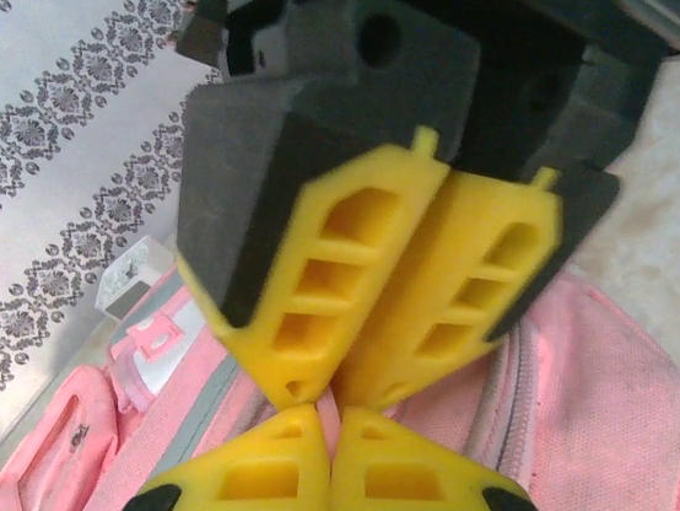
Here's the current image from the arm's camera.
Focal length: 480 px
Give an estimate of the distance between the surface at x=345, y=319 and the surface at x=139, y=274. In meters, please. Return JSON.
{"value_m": 0.502}
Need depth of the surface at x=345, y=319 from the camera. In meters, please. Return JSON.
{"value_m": 0.080}
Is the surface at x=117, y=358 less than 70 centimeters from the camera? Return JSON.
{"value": true}
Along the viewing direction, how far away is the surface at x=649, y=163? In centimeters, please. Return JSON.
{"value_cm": 30.4}
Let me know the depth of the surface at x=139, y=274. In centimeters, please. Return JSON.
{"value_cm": 52.9}
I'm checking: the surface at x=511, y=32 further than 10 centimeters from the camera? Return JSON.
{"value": false}
